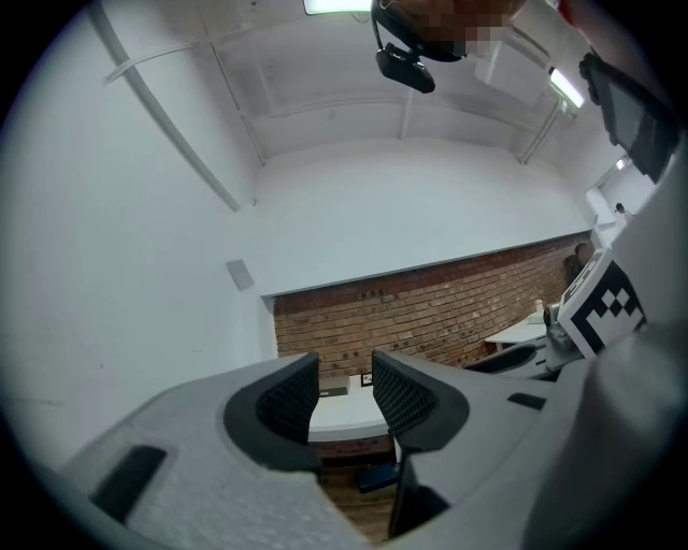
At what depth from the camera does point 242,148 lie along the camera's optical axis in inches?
46.59

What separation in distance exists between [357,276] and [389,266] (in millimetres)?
240

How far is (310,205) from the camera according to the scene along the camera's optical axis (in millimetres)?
1331

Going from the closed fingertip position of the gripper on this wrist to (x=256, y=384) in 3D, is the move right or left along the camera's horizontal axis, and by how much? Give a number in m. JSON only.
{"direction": "left", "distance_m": 0.050}

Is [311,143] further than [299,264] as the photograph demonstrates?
Yes

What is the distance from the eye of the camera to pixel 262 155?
156.9cm

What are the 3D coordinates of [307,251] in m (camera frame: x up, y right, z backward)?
(0.170, -0.265, -1.191)

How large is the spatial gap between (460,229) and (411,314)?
838mm

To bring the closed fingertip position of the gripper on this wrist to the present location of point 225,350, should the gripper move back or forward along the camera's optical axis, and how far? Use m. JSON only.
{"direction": "forward", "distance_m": 0.688}

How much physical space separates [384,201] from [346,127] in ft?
3.650

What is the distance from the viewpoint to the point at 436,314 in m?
1.118

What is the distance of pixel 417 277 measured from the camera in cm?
122.3

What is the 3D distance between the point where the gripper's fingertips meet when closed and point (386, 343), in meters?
1.114

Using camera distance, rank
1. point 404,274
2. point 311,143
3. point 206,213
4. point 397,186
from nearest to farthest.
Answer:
1. point 206,213
2. point 404,274
3. point 397,186
4. point 311,143

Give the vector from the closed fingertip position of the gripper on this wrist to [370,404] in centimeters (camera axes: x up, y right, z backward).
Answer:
(-50.7, 10.8, -47.1)

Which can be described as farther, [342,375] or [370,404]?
[342,375]

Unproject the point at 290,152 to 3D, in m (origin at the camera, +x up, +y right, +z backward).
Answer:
(1.494, -0.639, -1.643)

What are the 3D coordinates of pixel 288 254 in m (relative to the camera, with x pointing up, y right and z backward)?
(0.156, -0.418, -1.196)

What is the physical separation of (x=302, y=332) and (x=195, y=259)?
0.862 m

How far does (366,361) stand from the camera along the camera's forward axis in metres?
1.058

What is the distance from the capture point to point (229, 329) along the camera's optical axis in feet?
2.918

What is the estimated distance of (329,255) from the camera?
3.845ft

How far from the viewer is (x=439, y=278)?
47.41 inches

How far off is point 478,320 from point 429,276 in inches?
22.03

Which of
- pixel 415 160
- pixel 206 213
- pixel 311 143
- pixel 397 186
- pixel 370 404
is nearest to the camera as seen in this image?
pixel 370 404

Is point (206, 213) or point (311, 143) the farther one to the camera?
point (311, 143)

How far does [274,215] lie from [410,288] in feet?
4.268
